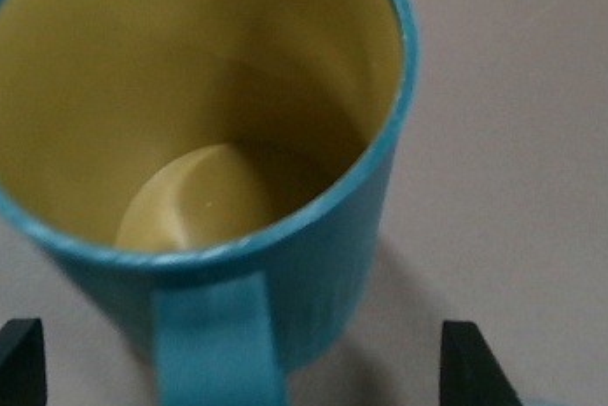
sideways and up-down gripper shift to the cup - left by 18 mm, up by 66 mm
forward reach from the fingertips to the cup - 28 mm
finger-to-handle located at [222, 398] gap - 65 mm
